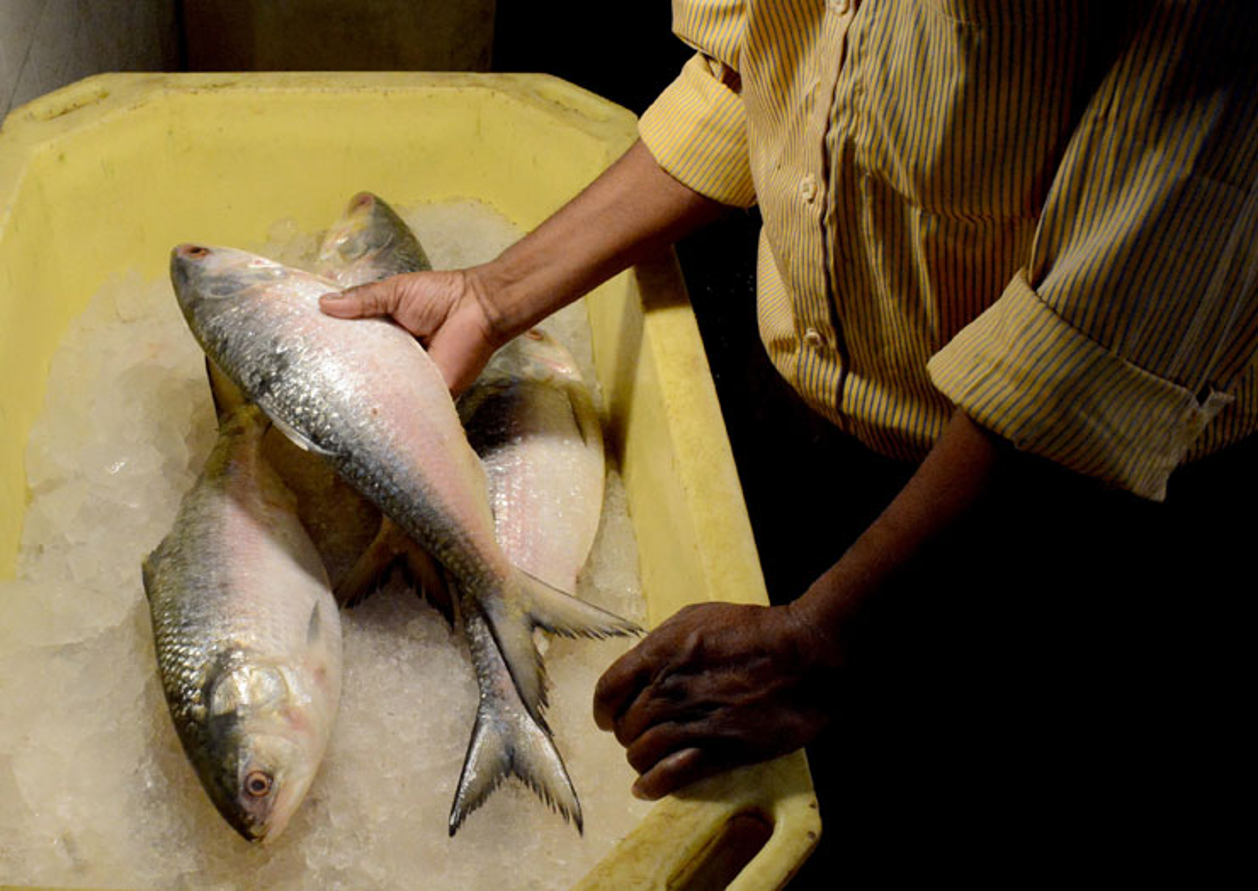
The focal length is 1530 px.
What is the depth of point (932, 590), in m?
0.913
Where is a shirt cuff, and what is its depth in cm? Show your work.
Position in the image: (1068, 395)
Opposite edges: (952, 340), (1187, 449)
Span in the image = √((1187 − 952)² + (449 − 340)²) = 259 px
Actual span ≈ 14.5 cm
Depth = focal length × actual span ÷ span in the image = 1530 × 14.5 ÷ 259 = 85.7 cm
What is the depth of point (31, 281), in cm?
122.8
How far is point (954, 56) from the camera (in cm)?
87.2
